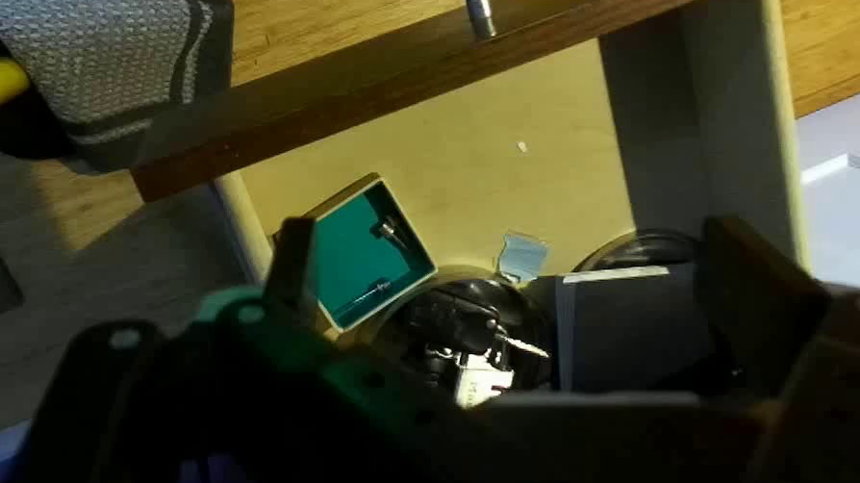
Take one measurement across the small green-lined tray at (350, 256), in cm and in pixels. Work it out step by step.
Real size ≈ 7.5 cm
Opposite edges: (322, 202), (388, 306)
Apparent size = √((388 - 322)² + (306 - 202)²) = 123 px
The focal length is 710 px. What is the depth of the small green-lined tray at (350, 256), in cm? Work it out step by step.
Distance from the camera = focal length × real size / apparent size = 710 × 7.5 / 123 = 43.3 cm
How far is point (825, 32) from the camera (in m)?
1.561
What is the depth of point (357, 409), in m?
0.086
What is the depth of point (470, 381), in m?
0.442
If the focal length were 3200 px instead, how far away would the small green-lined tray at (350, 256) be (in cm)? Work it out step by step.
Distance from the camera = focal length × real size / apparent size = 3200 × 7.5 / 123 = 195.1 cm
